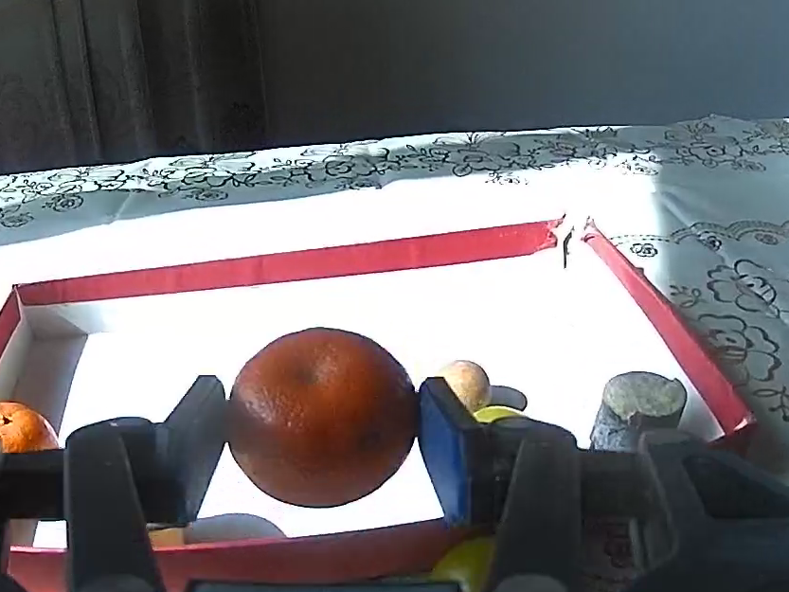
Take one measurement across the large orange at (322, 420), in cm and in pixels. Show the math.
Physical size ≈ 3.6 cm
Edge pixels: (319, 505), (326, 328)
Size in pixels = sqrt((326 - 319)^2 + (505 - 328)^2) = 177 px
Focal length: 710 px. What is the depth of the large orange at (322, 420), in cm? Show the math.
Depth = focal length * physical size / size in pixels = 710 * 3.6 / 177 = 14.4 cm
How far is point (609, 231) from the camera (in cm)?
45.1
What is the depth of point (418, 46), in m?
1.277
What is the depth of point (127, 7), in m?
0.941
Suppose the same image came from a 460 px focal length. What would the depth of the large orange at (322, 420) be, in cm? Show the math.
Depth = focal length * physical size / size in pixels = 460 * 3.6 / 177 = 9.4 cm
